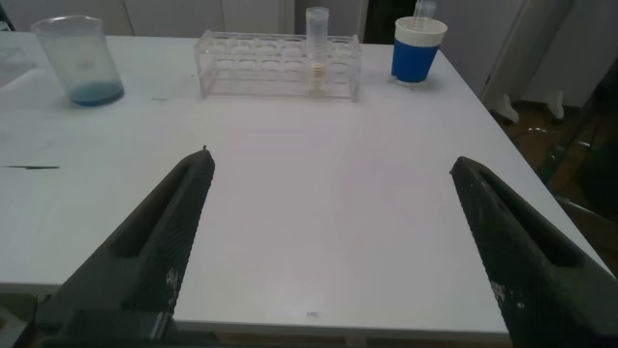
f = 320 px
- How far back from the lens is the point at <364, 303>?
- Close to 0.246 metres.
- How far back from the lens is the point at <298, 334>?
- Close to 0.235 metres.
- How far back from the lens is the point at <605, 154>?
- Close to 1.256 metres.
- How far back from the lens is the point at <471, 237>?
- Close to 0.296 metres.
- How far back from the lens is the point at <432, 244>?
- Close to 0.289 metres.
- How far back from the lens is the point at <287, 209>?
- Close to 0.316 metres.
